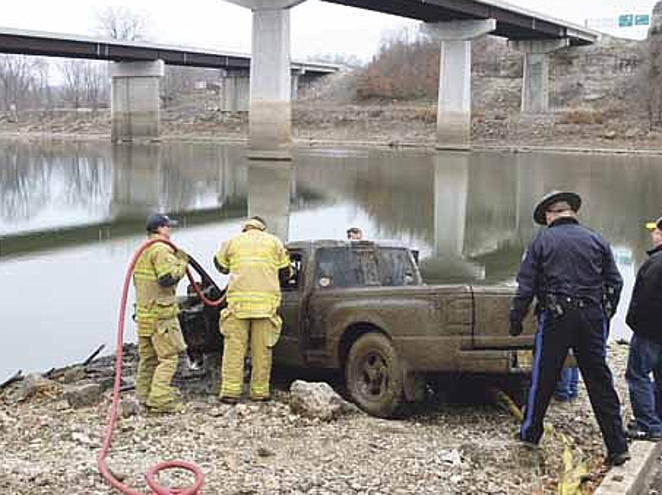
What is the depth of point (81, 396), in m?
8.227
